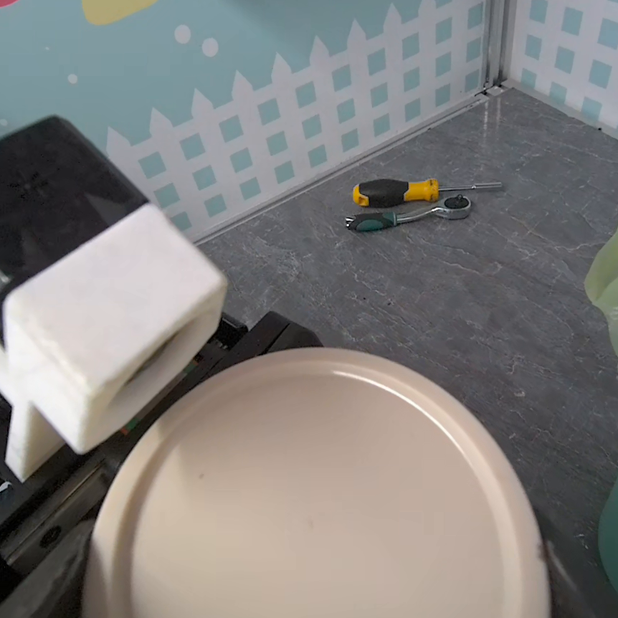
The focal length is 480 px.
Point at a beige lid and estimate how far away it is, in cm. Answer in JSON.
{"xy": [319, 570], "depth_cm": 8.9}
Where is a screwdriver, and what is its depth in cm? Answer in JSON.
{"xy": [376, 193], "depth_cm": 62.1}
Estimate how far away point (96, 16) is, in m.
0.54
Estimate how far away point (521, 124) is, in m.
0.69
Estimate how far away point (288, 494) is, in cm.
9.9
